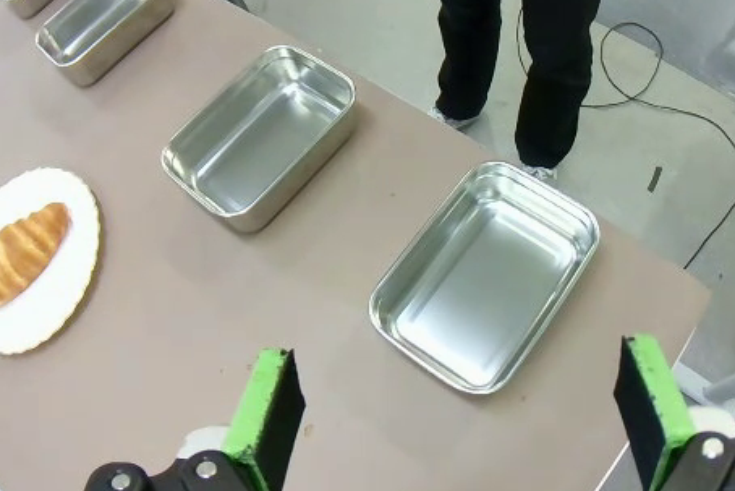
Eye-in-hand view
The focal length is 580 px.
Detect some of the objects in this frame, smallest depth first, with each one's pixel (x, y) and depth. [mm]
1. silver metal tray: [476, 289], 515 mm
2. silver metal tray: [259, 140], 600 mm

